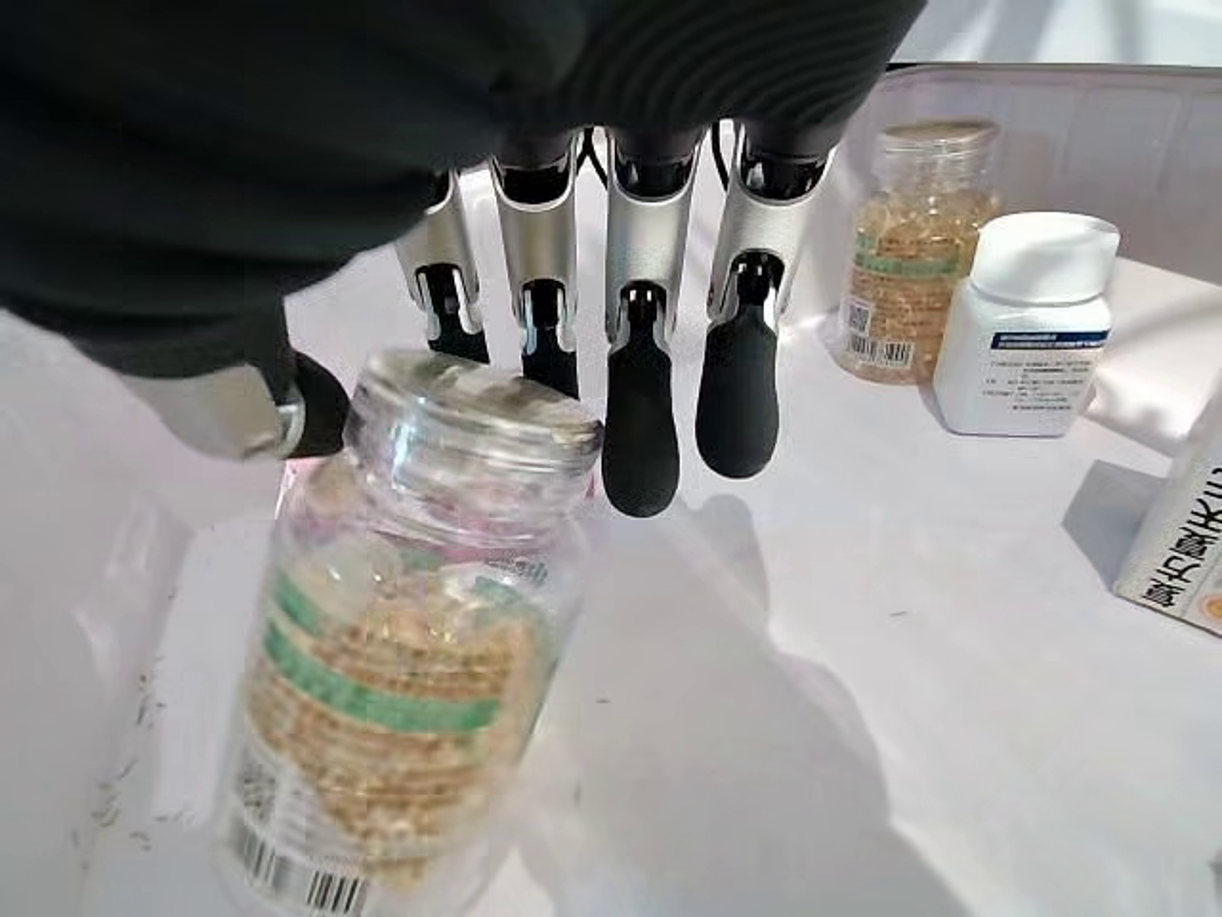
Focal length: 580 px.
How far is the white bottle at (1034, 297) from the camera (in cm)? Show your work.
Actual size ≈ 7.4 cm
Endpoints: (1001, 436), (1055, 213)
Apparent size = √((1055 - 1001)² + (436 - 213)²) = 229 px
Depth = focal length · actual size / apparent size = 580 · 7.4 / 229 = 18.7 cm
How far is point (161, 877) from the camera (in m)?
0.14
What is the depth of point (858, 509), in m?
0.20
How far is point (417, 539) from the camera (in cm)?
7.7
